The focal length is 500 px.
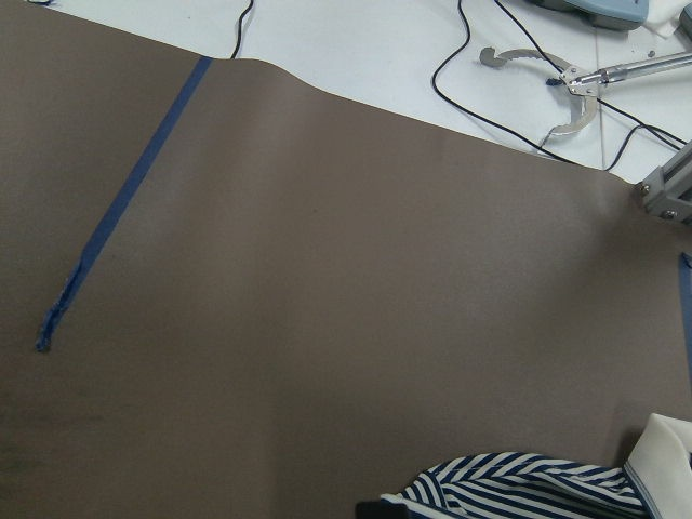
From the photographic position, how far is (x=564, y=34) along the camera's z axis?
69.7 centimetres

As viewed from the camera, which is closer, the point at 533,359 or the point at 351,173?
the point at 533,359

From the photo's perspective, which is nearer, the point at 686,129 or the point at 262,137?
the point at 262,137

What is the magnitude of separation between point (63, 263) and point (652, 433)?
365mm

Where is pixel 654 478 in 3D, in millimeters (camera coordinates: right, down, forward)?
(176, 123, 285)

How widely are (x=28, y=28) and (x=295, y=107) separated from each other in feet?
0.703

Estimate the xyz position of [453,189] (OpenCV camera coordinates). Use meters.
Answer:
(0.081, -0.055, 0.379)

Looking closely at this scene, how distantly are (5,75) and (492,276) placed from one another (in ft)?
1.228

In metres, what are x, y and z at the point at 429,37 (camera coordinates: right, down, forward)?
(0.107, -0.289, 0.645)

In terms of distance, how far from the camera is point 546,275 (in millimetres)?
355

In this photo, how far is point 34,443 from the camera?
24.9 centimetres

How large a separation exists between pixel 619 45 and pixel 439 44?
274 mm

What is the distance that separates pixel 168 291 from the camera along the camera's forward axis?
0.301 meters

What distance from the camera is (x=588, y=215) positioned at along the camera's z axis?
0.389 metres

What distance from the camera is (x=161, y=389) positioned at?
273 millimetres

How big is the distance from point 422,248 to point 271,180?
0.116 metres

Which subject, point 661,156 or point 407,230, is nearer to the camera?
point 407,230

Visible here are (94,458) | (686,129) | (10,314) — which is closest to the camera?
(94,458)

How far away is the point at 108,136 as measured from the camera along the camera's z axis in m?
0.349

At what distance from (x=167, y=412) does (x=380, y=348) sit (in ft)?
0.411

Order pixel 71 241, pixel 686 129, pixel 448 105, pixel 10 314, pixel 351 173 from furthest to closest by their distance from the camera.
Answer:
pixel 686 129, pixel 448 105, pixel 351 173, pixel 71 241, pixel 10 314

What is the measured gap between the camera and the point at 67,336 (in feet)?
0.911

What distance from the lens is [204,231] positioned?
32.5 centimetres
